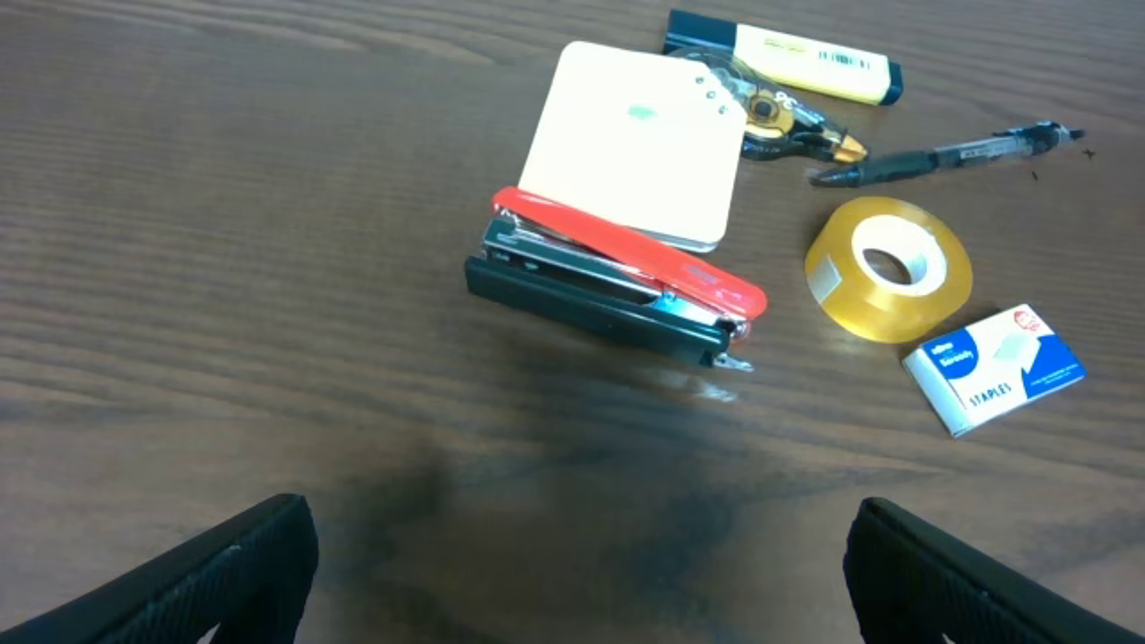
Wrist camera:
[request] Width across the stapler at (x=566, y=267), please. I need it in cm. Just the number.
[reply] 4
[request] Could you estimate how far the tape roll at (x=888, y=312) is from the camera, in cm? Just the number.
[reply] 20
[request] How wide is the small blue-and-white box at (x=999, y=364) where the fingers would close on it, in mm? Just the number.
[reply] 31
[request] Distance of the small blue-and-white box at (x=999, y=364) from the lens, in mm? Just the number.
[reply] 197
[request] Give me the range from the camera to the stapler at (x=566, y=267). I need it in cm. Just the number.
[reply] 20
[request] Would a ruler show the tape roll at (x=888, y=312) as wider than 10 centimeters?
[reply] No
